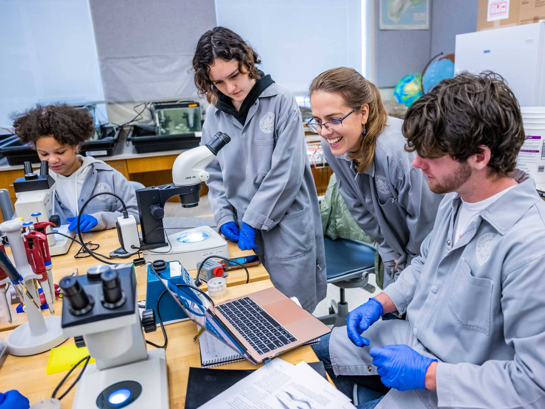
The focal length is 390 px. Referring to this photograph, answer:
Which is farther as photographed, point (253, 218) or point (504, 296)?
point (253, 218)

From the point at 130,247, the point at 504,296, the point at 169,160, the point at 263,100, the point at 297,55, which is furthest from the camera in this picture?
the point at 297,55

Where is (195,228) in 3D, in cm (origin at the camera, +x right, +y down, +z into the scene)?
(-31, 10, 156)

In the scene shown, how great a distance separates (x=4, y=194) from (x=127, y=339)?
1280 mm

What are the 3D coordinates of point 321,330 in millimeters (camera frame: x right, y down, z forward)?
(120, 308, 946)

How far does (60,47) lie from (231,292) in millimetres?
3159

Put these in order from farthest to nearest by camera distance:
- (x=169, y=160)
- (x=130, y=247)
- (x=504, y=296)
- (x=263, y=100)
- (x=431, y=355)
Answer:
1. (x=169, y=160)
2. (x=263, y=100)
3. (x=130, y=247)
4. (x=431, y=355)
5. (x=504, y=296)

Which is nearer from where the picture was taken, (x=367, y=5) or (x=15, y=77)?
(x=15, y=77)

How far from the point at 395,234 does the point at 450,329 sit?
0.68m

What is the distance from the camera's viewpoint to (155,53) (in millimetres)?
3461

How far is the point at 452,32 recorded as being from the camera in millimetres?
3826

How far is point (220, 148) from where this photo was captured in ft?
4.69

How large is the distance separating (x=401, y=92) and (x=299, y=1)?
1.34 metres

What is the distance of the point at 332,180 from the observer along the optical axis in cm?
227

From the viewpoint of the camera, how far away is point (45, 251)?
1019 millimetres

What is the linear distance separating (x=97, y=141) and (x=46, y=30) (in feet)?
3.99

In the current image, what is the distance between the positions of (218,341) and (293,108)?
1.11m

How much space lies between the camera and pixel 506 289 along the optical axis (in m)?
0.81

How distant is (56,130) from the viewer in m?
1.79

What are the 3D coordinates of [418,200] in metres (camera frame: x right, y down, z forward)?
(0.52, -0.01, 1.38)

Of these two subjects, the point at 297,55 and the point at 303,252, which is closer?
the point at 303,252

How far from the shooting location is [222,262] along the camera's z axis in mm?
1375

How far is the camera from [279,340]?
0.91 metres
